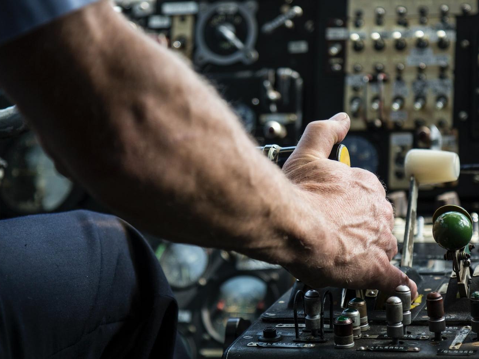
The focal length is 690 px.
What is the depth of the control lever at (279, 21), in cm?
314.8
